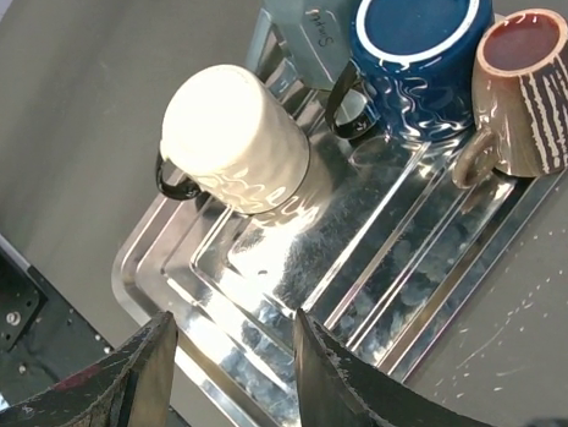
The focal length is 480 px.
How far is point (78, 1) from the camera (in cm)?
57.2
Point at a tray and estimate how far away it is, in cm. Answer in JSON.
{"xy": [378, 247], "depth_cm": 34.7}
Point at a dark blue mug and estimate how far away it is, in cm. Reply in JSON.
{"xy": [422, 20], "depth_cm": 28.1}
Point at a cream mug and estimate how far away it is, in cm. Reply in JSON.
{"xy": [231, 137], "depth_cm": 31.8}
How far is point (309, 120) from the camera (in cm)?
39.7
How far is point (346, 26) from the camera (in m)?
0.328
